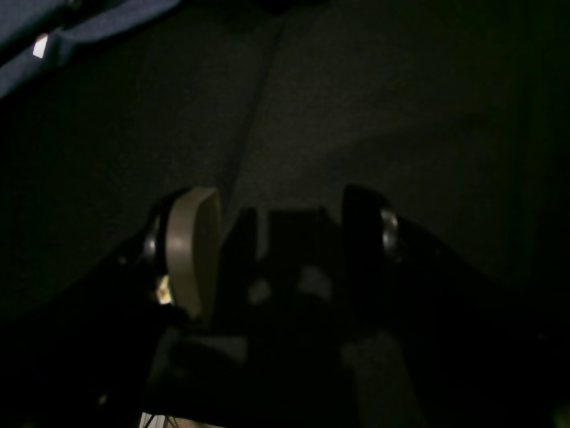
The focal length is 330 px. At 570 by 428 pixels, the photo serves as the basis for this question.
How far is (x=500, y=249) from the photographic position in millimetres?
265

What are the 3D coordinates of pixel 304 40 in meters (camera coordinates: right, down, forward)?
(0.018, -0.156, 0.293)

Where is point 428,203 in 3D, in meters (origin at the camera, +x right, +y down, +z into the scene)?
(0.117, -0.009, 0.270)

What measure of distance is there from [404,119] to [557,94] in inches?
5.92

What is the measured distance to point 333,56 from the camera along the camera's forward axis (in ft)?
0.959

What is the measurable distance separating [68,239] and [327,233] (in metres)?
0.199

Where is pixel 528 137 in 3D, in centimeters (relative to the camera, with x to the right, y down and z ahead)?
(21.4, -6.7, 29.0)

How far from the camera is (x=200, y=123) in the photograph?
0.269m

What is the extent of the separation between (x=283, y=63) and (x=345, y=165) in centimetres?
10.7

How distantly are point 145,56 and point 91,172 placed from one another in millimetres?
110

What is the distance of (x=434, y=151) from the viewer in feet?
0.919

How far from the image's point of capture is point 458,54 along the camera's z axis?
303 millimetres

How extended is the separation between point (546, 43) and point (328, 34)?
0.212 meters

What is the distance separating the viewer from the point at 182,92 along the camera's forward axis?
27.3 cm

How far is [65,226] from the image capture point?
0.801 ft

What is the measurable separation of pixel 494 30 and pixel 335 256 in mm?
269

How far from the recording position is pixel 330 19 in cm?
30.0

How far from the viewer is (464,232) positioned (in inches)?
10.49
